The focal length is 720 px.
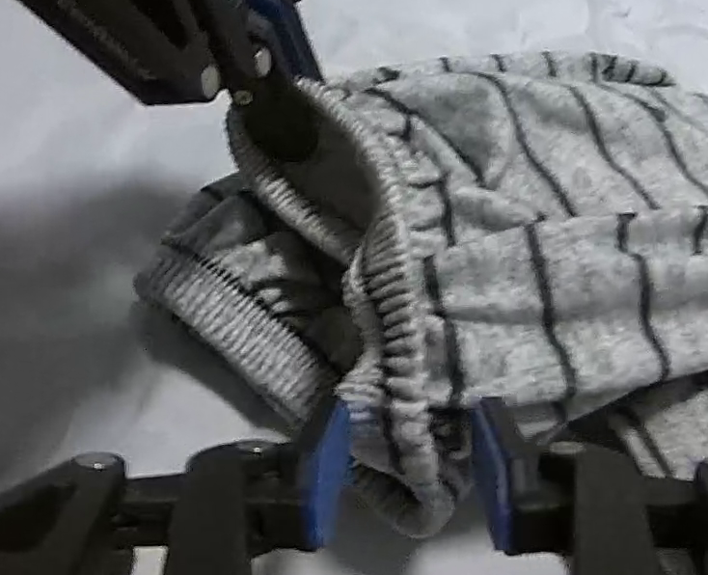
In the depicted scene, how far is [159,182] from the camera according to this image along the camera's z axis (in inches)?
10.92

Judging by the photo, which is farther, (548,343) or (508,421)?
(548,343)

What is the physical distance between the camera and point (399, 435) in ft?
0.539

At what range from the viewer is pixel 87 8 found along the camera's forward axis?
0.126 m

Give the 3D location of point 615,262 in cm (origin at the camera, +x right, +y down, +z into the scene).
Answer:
(6.9, -0.6, 18.1)

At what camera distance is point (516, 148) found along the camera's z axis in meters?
0.220

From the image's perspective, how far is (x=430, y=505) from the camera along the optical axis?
17.6 cm

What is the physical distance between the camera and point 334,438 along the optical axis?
0.114 meters

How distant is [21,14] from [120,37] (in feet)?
0.820

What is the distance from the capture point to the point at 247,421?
8.77 inches

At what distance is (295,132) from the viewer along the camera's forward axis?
0.207 m

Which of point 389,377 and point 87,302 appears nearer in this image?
point 389,377

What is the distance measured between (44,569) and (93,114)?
10.47 inches

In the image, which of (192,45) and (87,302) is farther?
(87,302)

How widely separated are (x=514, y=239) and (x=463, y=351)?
3.4cm

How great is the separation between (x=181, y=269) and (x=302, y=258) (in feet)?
0.126

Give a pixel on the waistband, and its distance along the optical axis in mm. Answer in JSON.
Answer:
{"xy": [406, 364], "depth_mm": 168}

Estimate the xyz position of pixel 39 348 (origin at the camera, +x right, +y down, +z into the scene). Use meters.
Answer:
(-0.105, 0.021, 0.224)
